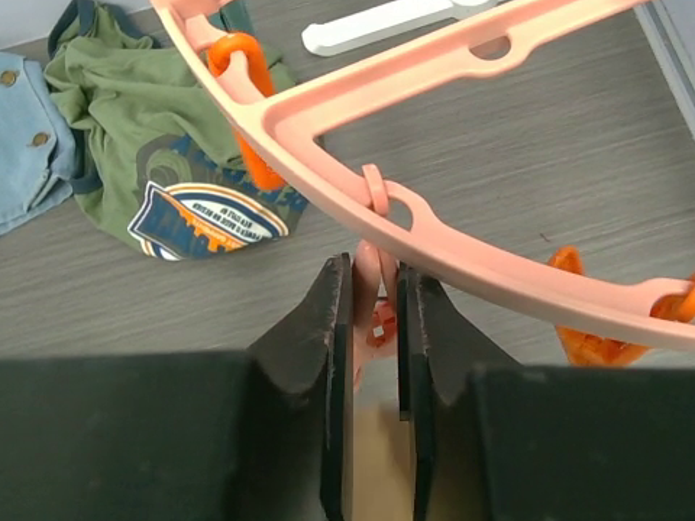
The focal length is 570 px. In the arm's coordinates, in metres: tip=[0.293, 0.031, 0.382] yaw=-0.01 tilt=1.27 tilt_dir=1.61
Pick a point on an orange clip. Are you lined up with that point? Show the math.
Orange clip: pixel (228, 44)
Where the gripper would land if lowered vertically: (385, 277)
Gap right in the image ≈ -0.031 m
Gap up in the image ≈ 0.046 m
Image right, in the arm's axes = (cos(yaw), sin(yaw)) = (cos(-0.01), sin(-0.01)) = (1.000, -0.010)
Image up, in the arm's axes = (-sin(yaw), cos(yaw)) = (0.010, 1.000)
Move = gap right · image right + gap up · image up = -0.031 · (1.000, -0.010) + 0.046 · (0.010, 1.000) = (-0.031, 0.046) m
Target = tip + move = (0.293, 0.031) + (-0.031, 0.046) = (0.262, 0.077) m
Distance to move = √((-0.031)² + 0.046²) = 0.055 m
Lined up (within 0.02 m)? 0.055 ≥ 0.02, so no
